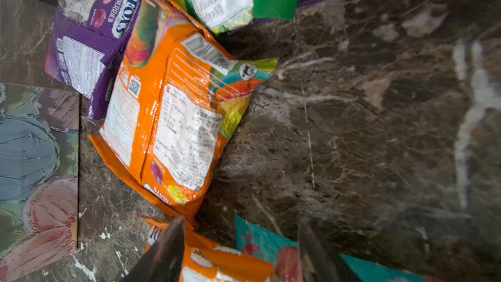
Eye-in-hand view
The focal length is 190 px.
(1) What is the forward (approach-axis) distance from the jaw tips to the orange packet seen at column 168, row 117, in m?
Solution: 0.054 meters
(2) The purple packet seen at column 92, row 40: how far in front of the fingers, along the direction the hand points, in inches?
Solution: 5.5 inches
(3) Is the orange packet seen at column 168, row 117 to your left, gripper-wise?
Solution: yes
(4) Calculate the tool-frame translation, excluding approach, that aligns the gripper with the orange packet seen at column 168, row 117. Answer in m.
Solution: 0.046 meters left, then 0.032 meters up
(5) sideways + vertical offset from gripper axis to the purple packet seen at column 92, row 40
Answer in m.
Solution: 0.143 meters left, then 0.069 meters up
